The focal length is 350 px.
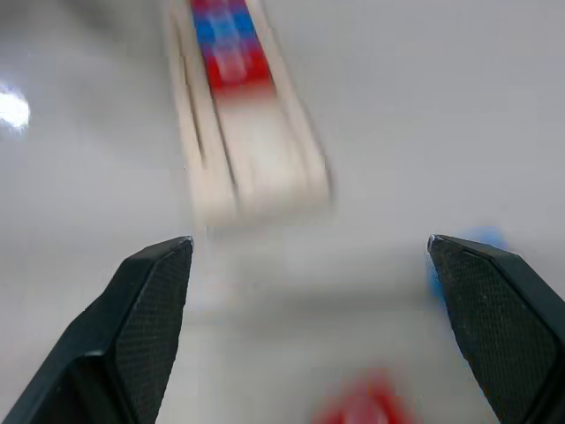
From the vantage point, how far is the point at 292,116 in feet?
0.595

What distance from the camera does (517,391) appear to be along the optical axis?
2.56 inches

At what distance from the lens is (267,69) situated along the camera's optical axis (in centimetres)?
19.5

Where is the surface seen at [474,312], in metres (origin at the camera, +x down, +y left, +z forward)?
(0.023, -0.045, 0.079)

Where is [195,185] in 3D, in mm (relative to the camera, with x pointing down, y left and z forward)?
(-12, 38, 162)

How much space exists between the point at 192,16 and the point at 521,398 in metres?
0.240

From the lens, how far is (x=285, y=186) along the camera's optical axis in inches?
6.29

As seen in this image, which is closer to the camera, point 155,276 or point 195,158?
point 155,276

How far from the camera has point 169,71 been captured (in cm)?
19.7

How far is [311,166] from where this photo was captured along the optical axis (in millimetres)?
166

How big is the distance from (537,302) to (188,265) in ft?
0.264

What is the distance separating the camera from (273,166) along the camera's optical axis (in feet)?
0.542

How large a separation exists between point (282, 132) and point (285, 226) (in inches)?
2.03

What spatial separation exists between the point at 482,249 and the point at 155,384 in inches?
3.10

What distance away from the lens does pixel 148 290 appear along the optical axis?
6.8cm

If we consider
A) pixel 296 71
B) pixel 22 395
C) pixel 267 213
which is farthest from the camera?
pixel 296 71

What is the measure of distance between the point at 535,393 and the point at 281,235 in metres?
0.102

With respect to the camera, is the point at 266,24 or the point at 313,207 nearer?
the point at 313,207

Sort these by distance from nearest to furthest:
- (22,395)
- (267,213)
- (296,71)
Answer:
(22,395) < (267,213) < (296,71)

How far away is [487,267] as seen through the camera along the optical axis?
0.074 metres

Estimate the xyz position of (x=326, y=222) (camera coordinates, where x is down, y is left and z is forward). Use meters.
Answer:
(0.005, -0.021, 0.153)

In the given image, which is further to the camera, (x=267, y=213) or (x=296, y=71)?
(x=296, y=71)
